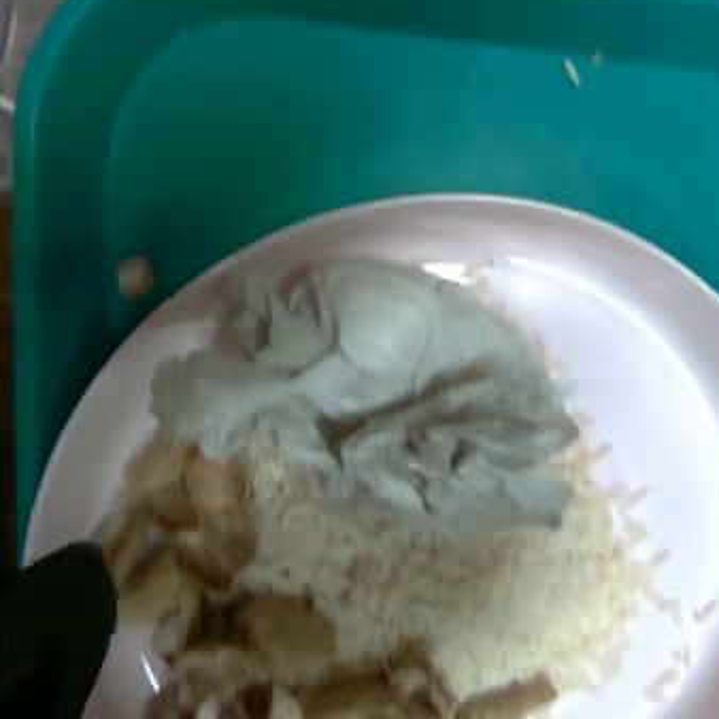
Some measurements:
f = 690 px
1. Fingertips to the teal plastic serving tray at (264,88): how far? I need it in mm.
115 millimeters
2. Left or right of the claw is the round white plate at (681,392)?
Right
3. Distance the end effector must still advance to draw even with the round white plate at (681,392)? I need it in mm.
82 millimeters
